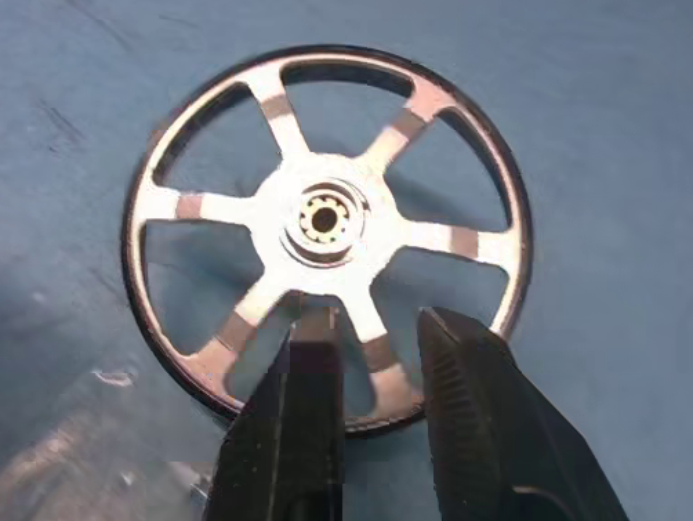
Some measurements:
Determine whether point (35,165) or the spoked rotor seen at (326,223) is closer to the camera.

The spoked rotor seen at (326,223), it seems.

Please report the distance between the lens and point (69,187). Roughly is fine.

It's roughly 0.15 m from the lens.

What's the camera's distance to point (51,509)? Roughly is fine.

Roughly 0.11 m.

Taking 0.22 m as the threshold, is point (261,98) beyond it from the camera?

no

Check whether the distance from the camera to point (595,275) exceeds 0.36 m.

no

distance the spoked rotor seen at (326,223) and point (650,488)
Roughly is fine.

Around 0.10 m, point to point.

